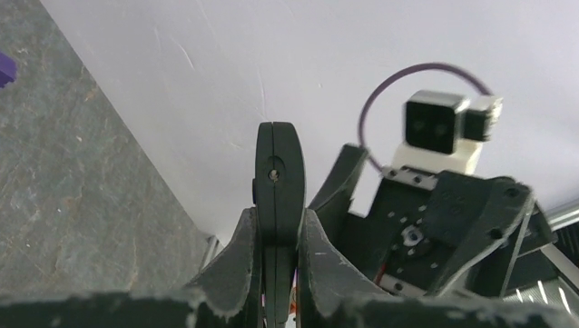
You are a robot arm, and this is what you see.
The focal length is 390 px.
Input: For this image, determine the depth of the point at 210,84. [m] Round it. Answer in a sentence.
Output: The range from the camera to the point at 210,84 is 0.76 metres.
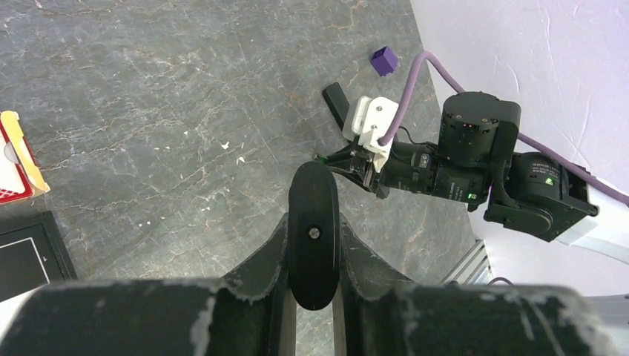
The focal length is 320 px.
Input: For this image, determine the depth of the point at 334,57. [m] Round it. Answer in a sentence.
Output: The range from the camera to the point at 334,57 is 0.53 metres.
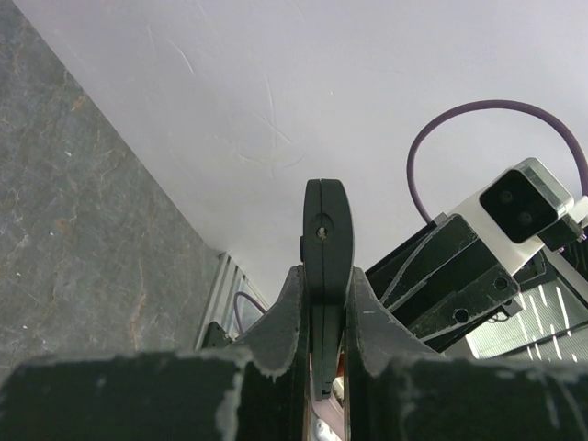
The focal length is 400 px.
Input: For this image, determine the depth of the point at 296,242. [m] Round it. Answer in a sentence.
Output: The range from the camera to the point at 296,242 is 0.88 metres.
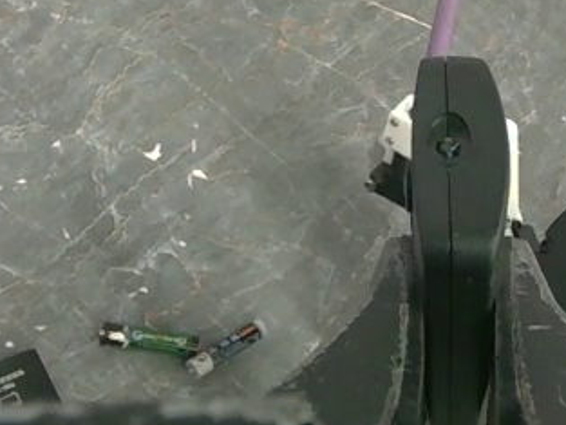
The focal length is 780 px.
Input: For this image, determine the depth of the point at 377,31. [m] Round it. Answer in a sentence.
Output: The range from the camera to the point at 377,31 is 0.55 metres.
